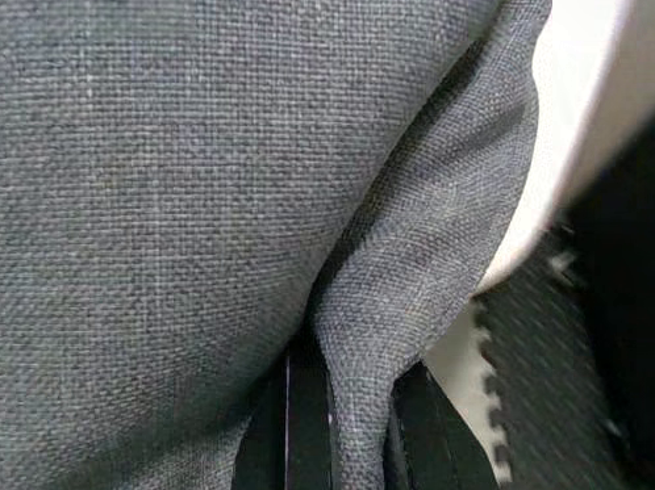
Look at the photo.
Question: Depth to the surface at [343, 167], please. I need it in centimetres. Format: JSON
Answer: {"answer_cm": 7.0}

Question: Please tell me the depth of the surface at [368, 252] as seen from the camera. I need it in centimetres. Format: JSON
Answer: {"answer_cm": 8.6}

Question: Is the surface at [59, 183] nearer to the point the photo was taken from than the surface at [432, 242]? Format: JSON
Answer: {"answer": true}

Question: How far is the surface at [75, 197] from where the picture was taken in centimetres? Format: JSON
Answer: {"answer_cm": 6.0}

